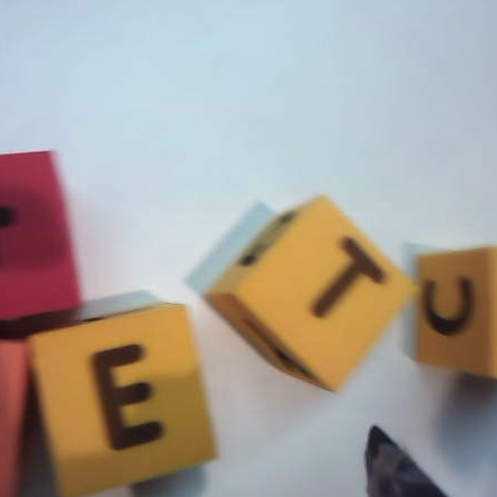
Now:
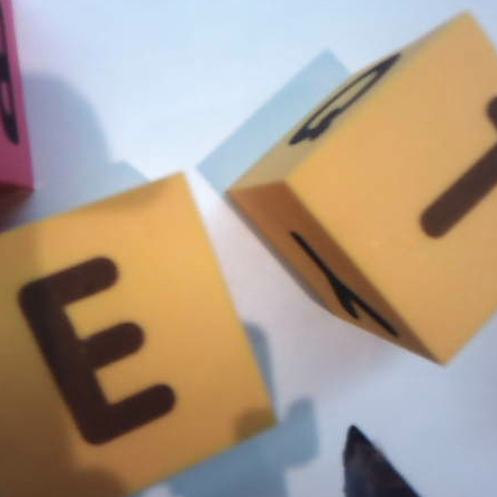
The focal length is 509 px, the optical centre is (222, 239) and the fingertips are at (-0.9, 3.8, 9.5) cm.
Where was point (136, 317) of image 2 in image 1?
[147, 379]
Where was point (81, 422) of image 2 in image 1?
[110, 435]
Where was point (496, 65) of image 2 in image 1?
[343, 221]
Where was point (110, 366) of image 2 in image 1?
[129, 406]
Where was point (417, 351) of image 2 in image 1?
[321, 386]
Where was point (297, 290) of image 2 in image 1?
[254, 357]
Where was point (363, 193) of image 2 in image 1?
[278, 296]
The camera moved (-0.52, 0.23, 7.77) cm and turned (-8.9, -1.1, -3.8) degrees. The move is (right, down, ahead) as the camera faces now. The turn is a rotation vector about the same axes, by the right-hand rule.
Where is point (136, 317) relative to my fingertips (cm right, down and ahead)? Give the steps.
Match in image 1: (147, 379)
Lens distortion: small, but the parallax is too slight for a reliable depth
Depth by eye ≈ 8.9 cm
Right of the camera = (x - centre x) · depth / focal length = (136 - 222) · 8.9 / 509 = -1.5 cm
Down from the camera = (y - centre y) · depth / focal length = (317 - 239) · 8.9 / 509 = 1.4 cm
Offset = (right, down, depth) - fingertips = (-1.5, 1.4, 8.9) - (-0.9, 3.8, 9.5) = (-0.6, -2.4, -0.6) cm
Between the fingers? no
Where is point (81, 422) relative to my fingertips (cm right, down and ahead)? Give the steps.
Match in image 1: (110, 435)
Lens distortion: small
With the camera's turn undone = (110, 435) rotated by (8.9, 1.1, 3.8) degrees = (115, 341)
Disparity in y = 341 - 422 = -81 px
Pixels from centre = 341 - 239 = 102 px
Depth = (focal length · move down - pixels from centre · move ahead) / disparity = (509 · 0.23 - 102 · 7.77) / (-81) = (117.07 - 792.54) / (-81) = -675.47 / (-81) = 8.3 cm
Right of the camera = (x - centre x) · depth / focal length = (81 - 222) · 8.3 / 509 = -2.3 cm
Down from the camera = (y - centre y) · depth / focal length = (422 - 239) · 8.3 / 509 = 3.0 cm
Offset = (right, down, depth) - fingertips = (-2.3, 3.0, 8.3) - (-0.9, 3.8, 9.5) = (-1.4, -0.8, -1.2) cm
Between the fingers? maybe
